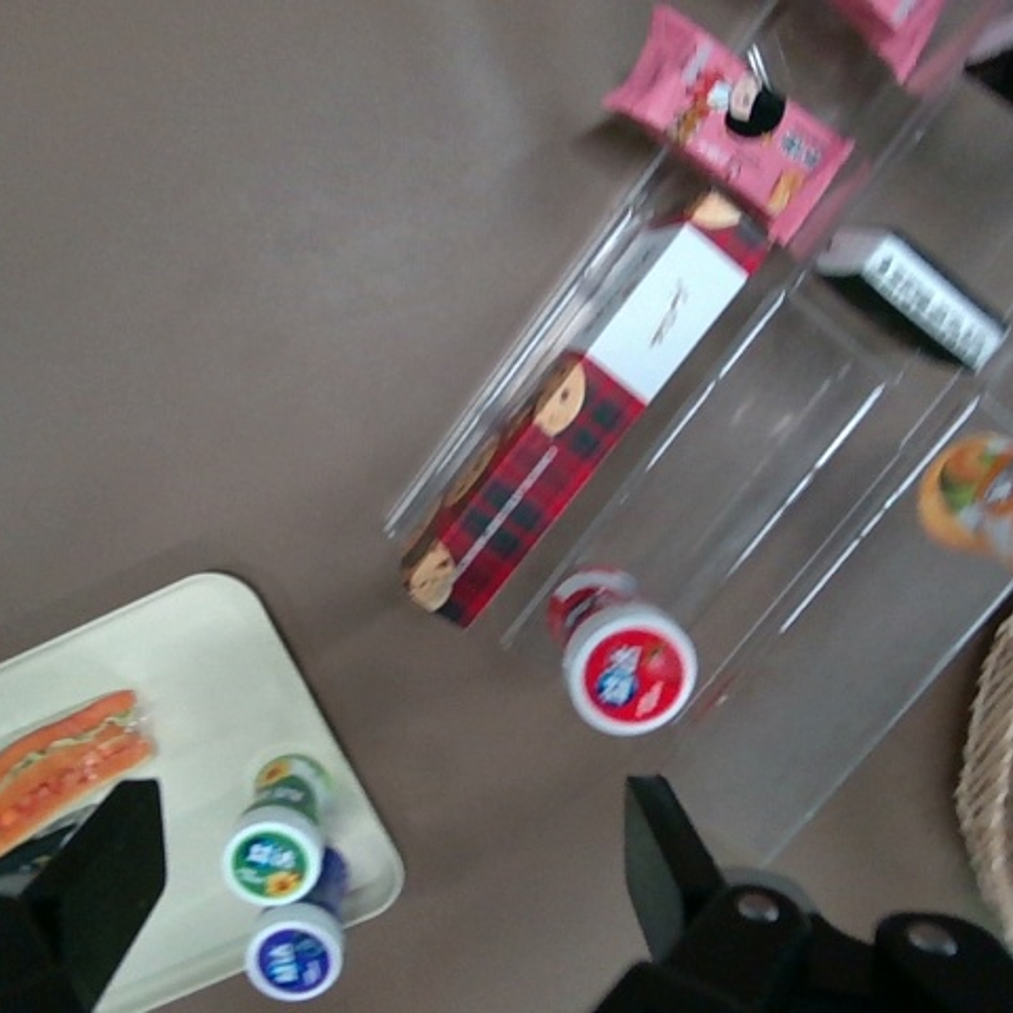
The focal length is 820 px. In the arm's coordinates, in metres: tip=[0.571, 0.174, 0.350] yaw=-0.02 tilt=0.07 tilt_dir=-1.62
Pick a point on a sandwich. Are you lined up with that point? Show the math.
Sandwich: at (60, 765)
Spot straight below the gripper: (437, 503)
Offset right in the picture ≈ -0.225 m
Offset up in the picture ≈ -0.152 m
Picture right, in the arm's axes = (cos(yaw), sin(yaw)) = (cos(-0.02), sin(-0.02)) = (1.000, -0.020)
Picture up, in the arm's axes = (-sin(yaw), cos(yaw)) = (0.020, 1.000)
Move = offset right · picture right + offset up · picture up = -0.225 · (1.000, -0.020) + (-0.152) · (0.020, 1.000) = (-0.228, -0.147) m
Goal = tip + move = (0.571, 0.174) + (-0.228, -0.147) = (0.343, 0.027) m
Distance to move = √((-0.228)² + (-0.147)²) = 0.271 m
Lined up (within 0.02 m)? 0.271 ≥ 0.02, so no
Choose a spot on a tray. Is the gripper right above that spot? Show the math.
Tray: at (190, 655)
Spot straight below the gripper: (437, 503)
Offset right in the picture ≈ -0.164 m
Offset up in the picture ≈ -0.108 m
Picture right, in the arm's axes = (cos(yaw), sin(yaw)) = (cos(-0.02), sin(-0.02)) = (1.000, -0.020)
Picture up, in the arm's axes = (-sin(yaw), cos(yaw)) = (0.020, 1.000)
Move = offset right · picture right + offset up · picture up = -0.164 · (1.000, -0.020) + (-0.108) · (0.020, 1.000) = (-0.166, -0.105) m
Goal = tip + move = (0.571, 0.174) + (-0.166, -0.105) = (0.405, 0.069) m
Distance to move = √((-0.166)² + (-0.105)²) = 0.196 m
Lined up (within 0.02 m)? 0.196 ≥ 0.02, so no
